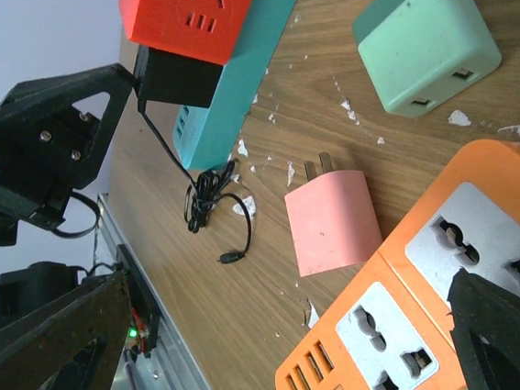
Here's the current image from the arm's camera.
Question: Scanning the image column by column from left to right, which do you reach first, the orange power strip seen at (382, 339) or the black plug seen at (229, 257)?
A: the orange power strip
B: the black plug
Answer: B

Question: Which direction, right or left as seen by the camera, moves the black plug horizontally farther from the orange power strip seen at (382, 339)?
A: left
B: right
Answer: A

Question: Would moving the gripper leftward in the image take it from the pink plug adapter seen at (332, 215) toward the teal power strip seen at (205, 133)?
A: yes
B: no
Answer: A

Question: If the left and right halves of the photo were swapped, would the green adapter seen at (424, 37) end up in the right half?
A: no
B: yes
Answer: A

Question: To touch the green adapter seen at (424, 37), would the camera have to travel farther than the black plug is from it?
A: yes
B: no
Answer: B

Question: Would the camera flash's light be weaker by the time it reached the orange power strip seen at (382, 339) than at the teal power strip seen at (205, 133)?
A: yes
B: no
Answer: B

